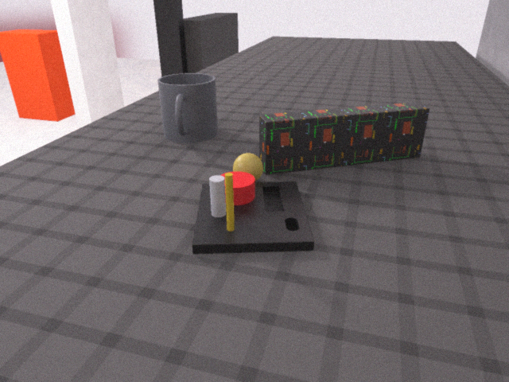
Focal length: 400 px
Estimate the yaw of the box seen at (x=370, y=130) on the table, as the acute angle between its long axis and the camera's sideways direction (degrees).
14
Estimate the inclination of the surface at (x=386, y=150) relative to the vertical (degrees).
0
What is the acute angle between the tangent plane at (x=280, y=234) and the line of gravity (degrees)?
90
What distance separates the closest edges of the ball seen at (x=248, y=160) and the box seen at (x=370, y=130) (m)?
0.011
